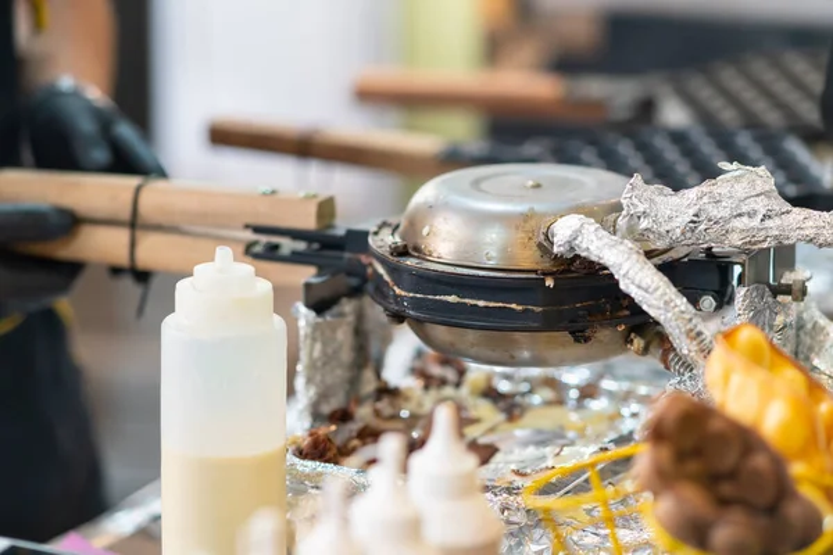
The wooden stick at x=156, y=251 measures 2.4 centimetres across.
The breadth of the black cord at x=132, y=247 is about 0.4 centimetres.
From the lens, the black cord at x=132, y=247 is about 111.7 centimetres away.
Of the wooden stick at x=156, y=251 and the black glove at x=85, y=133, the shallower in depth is the wooden stick.
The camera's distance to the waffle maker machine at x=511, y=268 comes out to 88.6 centimetres.
